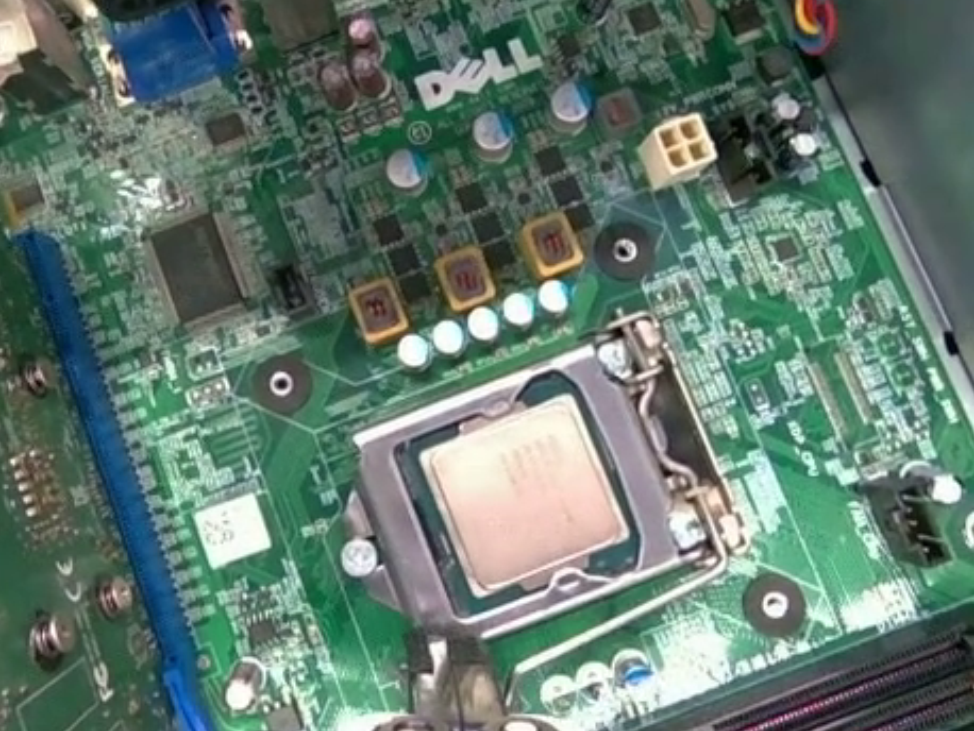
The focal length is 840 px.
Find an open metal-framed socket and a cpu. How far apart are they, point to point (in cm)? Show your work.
Open metal-framed socket: at (388, 498), depth ≈ 16.4 cm
Cpu: at (530, 494), depth ≈ 16.2 cm
Offset across the image ≈ 2.7 cm
Depth offset = 16.4 - 16.2 = 0.2 cm
Total distance = sqrt(offset across the image^2 + depth offset^2) = sqrt(2.7^2 + 0.2^2) = 2.7 cm
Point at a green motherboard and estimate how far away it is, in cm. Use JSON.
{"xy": [341, 219], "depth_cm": 17.6}
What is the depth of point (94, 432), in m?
0.16
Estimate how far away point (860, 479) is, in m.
0.17
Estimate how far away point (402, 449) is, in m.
0.17
